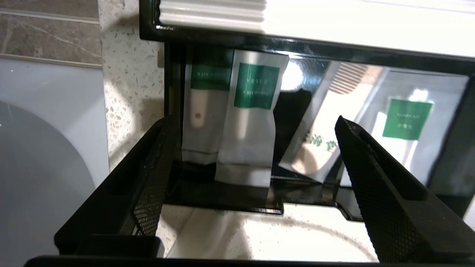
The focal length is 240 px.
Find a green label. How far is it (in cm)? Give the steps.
Location: (408, 112)
Edges: (387, 117), (425, 122)
Size in the image = √((425 - 387)² + (122 - 117)²) = 38 px
Physical size ≈ 2.8 cm
Depth = focal length · physical size / size in the image = 240 · 2.8 / 38 = 17.7 cm
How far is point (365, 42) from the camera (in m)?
0.12
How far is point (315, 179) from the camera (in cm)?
19.1
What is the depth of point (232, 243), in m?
0.24
